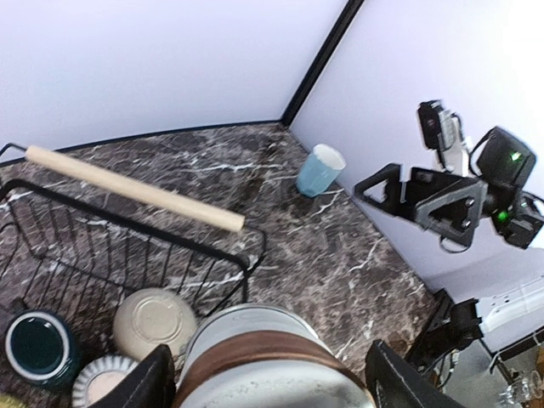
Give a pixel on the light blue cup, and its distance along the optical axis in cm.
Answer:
[320, 170], 63.5 cm

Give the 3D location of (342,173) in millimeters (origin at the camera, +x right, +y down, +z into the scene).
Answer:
(238, -96, 877)

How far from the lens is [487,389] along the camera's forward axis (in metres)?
0.506

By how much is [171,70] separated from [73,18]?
24.7 cm

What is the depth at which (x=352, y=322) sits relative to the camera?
0.509 m

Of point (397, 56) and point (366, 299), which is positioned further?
point (397, 56)

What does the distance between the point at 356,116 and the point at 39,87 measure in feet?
2.558

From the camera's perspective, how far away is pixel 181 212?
28.0 centimetres

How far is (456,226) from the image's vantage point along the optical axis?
239 mm

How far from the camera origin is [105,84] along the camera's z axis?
47.3cm

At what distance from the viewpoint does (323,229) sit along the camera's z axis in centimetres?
64.9

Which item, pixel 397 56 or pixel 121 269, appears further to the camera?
pixel 397 56

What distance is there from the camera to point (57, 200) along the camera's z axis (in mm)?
266

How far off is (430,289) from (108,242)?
822 millimetres

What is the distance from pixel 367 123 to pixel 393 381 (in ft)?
2.617

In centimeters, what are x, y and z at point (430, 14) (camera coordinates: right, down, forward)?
(41.6, -47.9, 54.1)

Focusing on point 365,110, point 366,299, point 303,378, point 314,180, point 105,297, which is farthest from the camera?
point 365,110

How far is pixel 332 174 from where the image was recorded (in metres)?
0.639
